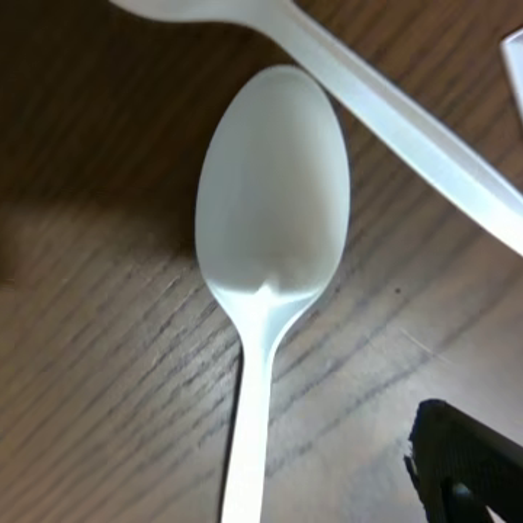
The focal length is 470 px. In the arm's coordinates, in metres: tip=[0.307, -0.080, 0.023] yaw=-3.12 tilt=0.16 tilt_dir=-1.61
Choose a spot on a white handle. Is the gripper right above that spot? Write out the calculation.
White handle: at (250, 429)
Spot straight below the gripper: (195, 350)
Offset right in the image ≈ 0.016 m
Offset up in the image ≈ -0.025 m
Image right, in the arm's axes = (cos(yaw), sin(yaw)) = (cos(-3.12), sin(-3.12)) = (-1.000, -0.022)
Image up, in the arm's axes = (-sin(yaw), cos(yaw)) = (0.022, -1.000)
Move = offset right × image right + offset up × image up = 0.016 × (-1.000, -0.022) + (-0.025) × (0.022, -1.000) = (-0.017, 0.025) m
New position = tip + move = (0.307, -0.080) + (-0.017, 0.025) = (0.290, -0.055) m
Distance to move = √((-0.017)² + 0.025²) = 0.030 m
Lined up (within 0.02 m)? 0.030 ≥ 0.02, so no
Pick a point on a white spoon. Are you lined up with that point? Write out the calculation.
White spoon: at (273, 191)
Spot straight below the gripper: (195, 350)
Offset right in the image ≈ 0.019 m
Offset up in the image ≈ 0.044 m
Image right, in the arm's axes = (cos(yaw), sin(yaw)) = (cos(-3.12), sin(-3.12)) = (-1.000, -0.022)
Image up, in the arm's axes = (-sin(yaw), cos(yaw)) = (0.022, -1.000)
Move = offset right × image right + offset up × image up = 0.019 × (-1.000, -0.022) + 0.044 × (0.022, -1.000) = (-0.018, -0.044) m
New position = tip + move = (0.307, -0.080) + (-0.018, -0.044) = (0.289, -0.124) m
Distance to move = √((-0.018)² + (-0.044)²) = 0.048 m
Lined up (within 0.02 m)? 0.048 ≥ 0.02, so no
